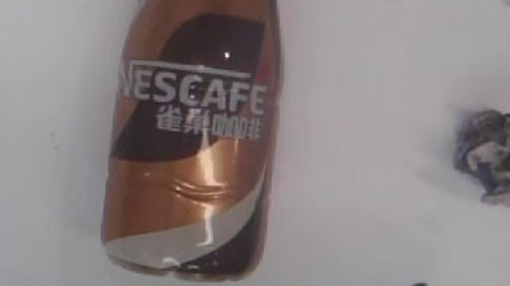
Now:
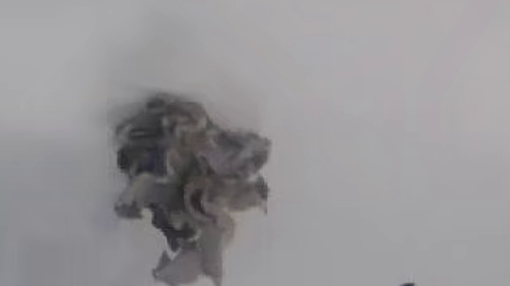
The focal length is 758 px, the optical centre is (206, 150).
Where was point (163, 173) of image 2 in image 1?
[505, 145]
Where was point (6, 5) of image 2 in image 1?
[434, 28]
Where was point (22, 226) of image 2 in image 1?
[386, 157]
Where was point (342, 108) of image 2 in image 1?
out of view
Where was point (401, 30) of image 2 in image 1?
out of view
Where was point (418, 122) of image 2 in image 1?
out of view
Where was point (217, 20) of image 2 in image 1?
out of view
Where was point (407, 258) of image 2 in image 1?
out of view
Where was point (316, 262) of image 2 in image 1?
out of view
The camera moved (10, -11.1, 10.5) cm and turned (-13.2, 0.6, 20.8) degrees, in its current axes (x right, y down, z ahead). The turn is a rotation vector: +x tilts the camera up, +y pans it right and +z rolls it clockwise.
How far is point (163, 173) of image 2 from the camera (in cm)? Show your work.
Same point in image 1: (505, 145)
Lens distortion: small
Without the rotation = (505, 145) rotated by (13.2, -0.6, -20.8) degrees = (455, -140)
Disparity in y = -140 - 173 = -313 px
Pixels from centre = -140 - 150 = -290 px
Depth = (focal length * move down - pixels from centre * move ahead) / disparity = (758 * (-11.1) - (-290) * 10.5) / (-313) = (-8413.8 - (-3045)) / (-313) = -5368.8 / (-313) = 17.2 cm
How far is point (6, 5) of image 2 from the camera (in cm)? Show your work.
Same point in image 1: (434, 28)
Lens distortion: small
Without the rotation = (434, 28) rotated by (13.2, -0.6, -20.8) degrees = (348, -237)
Disparity in x = 348 - 6 = 342 px
Pixels from centre = 348 - 206 = 142 px
Depth = (focal length * move right - pixels from centre * move ahead) / disparity = (758 * 10 - 142 * 10.5) / 342 = (7580 - 1491) / 342 = 6089 / 342 = 17.8 cm
